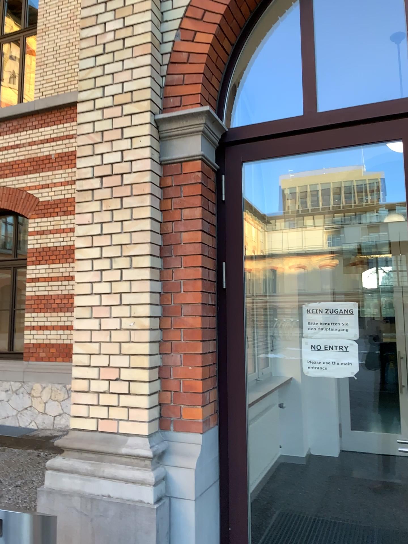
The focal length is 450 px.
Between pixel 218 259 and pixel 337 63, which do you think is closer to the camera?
pixel 218 259

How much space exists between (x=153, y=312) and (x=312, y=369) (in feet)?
3.14

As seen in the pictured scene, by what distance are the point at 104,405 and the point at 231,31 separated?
2.39m

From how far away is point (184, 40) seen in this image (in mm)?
2781

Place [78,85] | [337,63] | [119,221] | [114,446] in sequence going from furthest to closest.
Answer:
[337,63] > [78,85] > [119,221] > [114,446]

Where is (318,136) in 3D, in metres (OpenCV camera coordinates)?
(0.67, -0.76, 2.62)

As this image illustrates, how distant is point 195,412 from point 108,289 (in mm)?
851

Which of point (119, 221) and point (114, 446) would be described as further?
point (119, 221)

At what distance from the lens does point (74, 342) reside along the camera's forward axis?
8.72 ft

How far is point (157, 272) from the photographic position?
254 centimetres

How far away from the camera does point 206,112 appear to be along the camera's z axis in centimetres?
274

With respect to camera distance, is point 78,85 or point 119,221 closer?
point 119,221

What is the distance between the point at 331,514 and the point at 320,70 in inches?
161

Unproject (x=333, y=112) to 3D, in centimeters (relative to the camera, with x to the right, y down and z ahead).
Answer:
(75, -88, 259)

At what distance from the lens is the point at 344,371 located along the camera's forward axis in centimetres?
251

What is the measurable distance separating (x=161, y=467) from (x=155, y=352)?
595 millimetres

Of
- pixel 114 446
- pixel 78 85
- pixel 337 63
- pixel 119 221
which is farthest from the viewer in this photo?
pixel 337 63

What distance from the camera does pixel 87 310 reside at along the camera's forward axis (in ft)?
8.67

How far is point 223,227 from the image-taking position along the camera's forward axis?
2719 mm

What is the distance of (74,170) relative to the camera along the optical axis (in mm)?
2795

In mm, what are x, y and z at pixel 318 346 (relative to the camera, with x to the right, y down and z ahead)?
(653, 453, 2545)

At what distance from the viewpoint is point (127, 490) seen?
2314 millimetres

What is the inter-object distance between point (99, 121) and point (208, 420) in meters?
1.88
